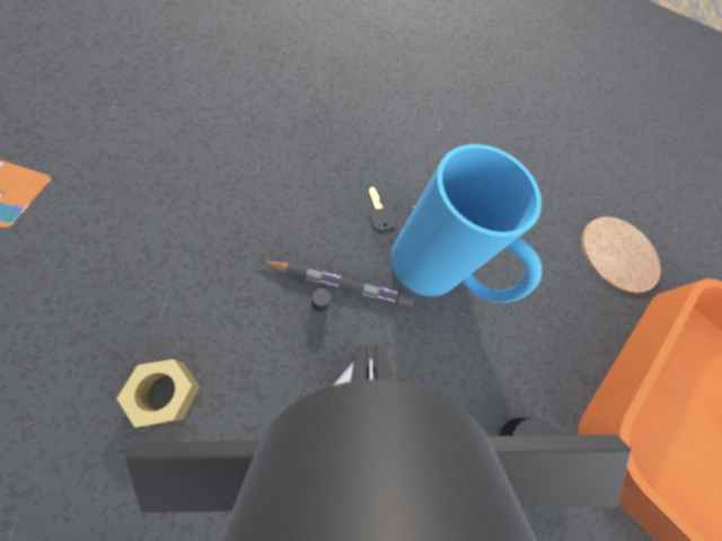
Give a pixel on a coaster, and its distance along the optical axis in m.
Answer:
(621,255), 0.350 m

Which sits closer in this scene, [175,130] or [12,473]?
[12,473]

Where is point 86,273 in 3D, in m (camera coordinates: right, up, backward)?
(-0.215, -0.002, -0.256)

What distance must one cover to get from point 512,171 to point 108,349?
0.32m

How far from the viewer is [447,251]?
0.733ft

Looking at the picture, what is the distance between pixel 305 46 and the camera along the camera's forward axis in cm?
39.7

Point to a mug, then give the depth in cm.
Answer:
(459, 244), 21.0 cm

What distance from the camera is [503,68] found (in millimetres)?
448

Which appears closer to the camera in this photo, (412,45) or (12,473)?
(12,473)

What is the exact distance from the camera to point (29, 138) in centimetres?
29.1

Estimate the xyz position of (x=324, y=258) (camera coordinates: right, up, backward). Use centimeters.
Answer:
(-3.3, 1.1, -29.4)

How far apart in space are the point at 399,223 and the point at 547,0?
0.53 m

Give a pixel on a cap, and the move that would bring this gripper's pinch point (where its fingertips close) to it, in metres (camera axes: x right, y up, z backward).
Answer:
(320,300), offset (-0.036, 0.016, -0.108)

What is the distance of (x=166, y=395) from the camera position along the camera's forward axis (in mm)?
233

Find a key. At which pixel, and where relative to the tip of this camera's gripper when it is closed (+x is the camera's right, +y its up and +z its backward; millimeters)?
[380,214], offset (15, 94, -169)

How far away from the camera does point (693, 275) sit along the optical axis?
36.2 cm

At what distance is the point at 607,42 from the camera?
520 millimetres

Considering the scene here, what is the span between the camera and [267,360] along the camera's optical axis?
0.25 m

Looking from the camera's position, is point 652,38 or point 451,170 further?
point 652,38

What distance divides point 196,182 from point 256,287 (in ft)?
0.39

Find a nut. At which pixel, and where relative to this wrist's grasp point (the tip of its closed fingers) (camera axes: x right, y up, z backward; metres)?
(142, 386), offset (-0.153, -0.039, -0.072)

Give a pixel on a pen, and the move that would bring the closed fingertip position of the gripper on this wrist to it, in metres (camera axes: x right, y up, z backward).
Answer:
(342, 283), offset (-0.020, 0.029, -0.127)

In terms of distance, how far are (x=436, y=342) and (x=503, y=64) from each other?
407 mm
